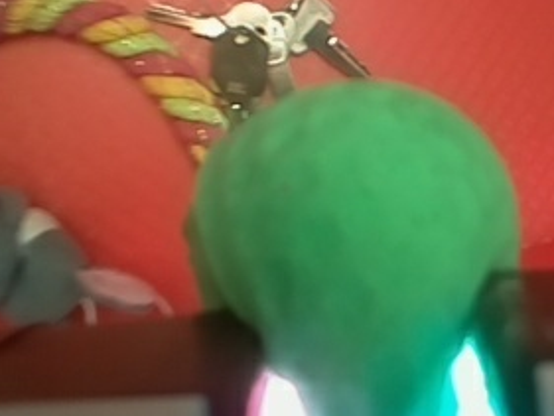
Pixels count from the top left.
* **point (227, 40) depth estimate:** 10.0 inches
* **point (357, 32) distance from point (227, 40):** 2.1 inches
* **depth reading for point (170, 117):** 10.1 inches
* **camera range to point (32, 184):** 10.1 inches
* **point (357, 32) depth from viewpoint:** 10.4 inches
